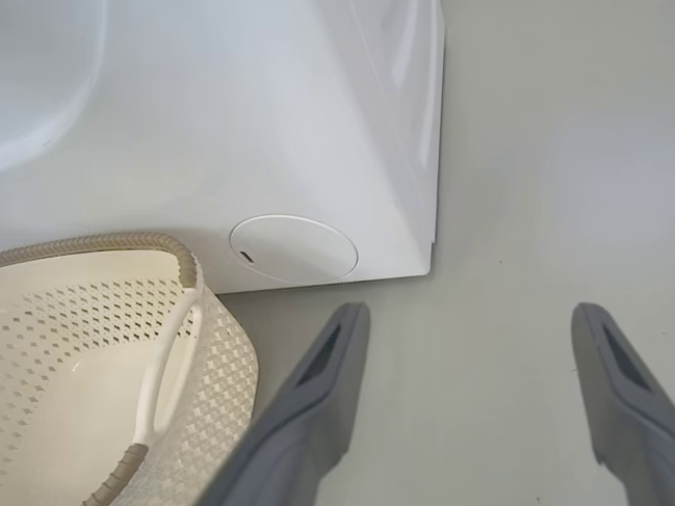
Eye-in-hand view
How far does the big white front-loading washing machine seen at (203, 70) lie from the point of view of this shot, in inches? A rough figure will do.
12
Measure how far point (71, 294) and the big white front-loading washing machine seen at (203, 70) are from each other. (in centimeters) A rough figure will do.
30
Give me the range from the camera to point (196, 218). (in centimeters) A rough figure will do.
42
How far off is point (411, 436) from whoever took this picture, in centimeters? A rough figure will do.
38
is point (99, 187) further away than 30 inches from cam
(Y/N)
N
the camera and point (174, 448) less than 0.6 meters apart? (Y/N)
Y
